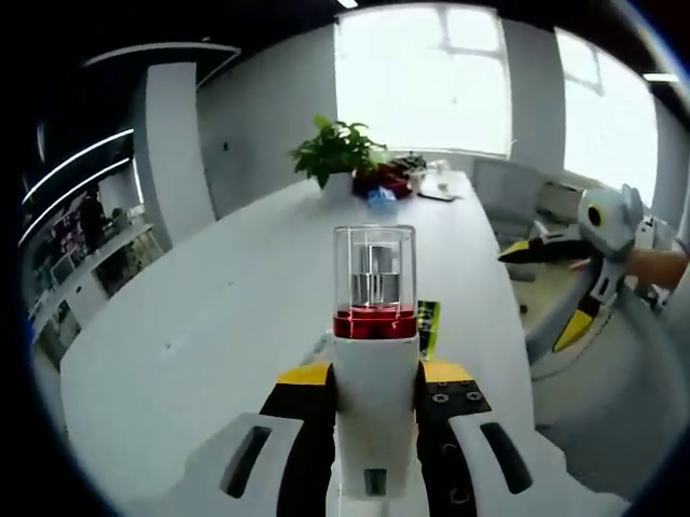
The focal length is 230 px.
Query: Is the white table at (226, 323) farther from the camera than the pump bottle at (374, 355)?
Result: yes
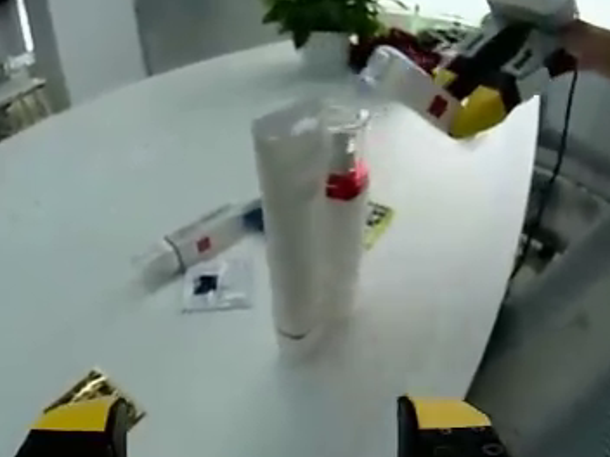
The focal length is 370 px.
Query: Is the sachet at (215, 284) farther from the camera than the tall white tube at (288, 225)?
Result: yes
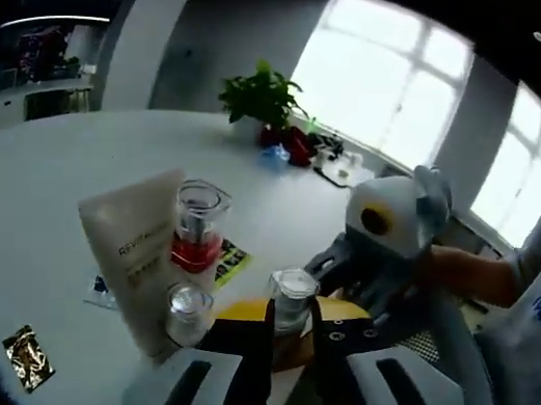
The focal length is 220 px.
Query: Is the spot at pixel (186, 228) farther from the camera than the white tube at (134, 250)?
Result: yes
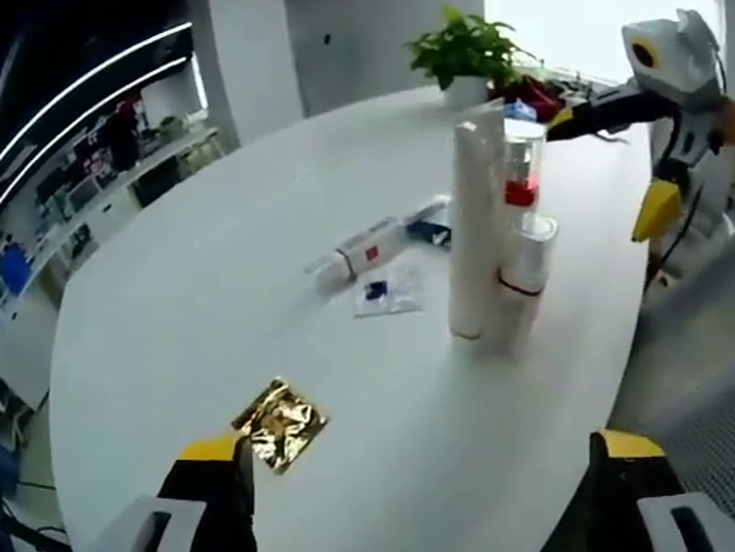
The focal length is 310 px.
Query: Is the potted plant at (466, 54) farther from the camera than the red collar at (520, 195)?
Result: yes
